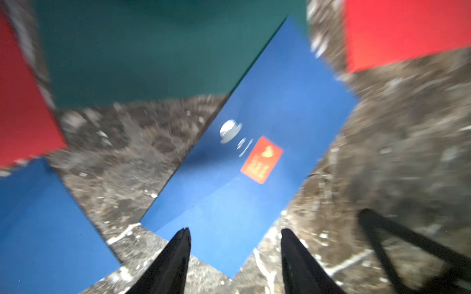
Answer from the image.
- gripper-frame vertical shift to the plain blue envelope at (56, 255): 5.9 cm down
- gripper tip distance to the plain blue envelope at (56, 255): 16.5 cm
